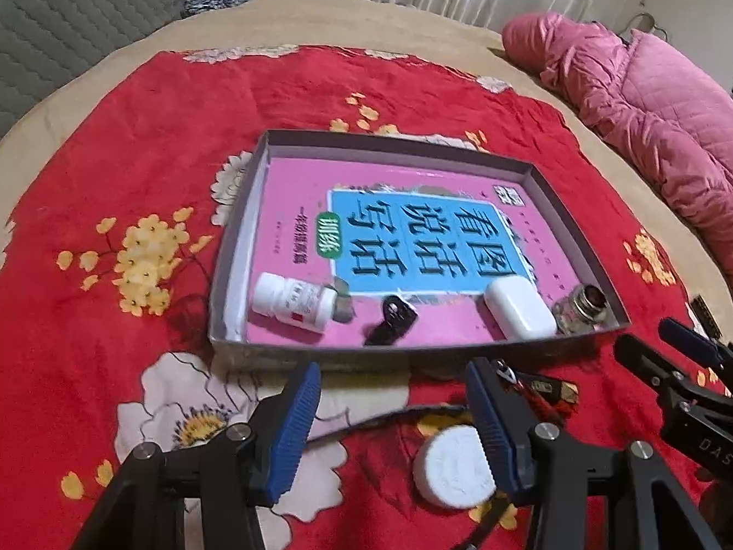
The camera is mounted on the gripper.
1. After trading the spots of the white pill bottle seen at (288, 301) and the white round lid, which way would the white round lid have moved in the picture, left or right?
left
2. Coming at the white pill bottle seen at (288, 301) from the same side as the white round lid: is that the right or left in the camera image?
right
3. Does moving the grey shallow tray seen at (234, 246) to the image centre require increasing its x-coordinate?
yes
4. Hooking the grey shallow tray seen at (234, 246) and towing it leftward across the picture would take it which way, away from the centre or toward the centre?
away from the centre
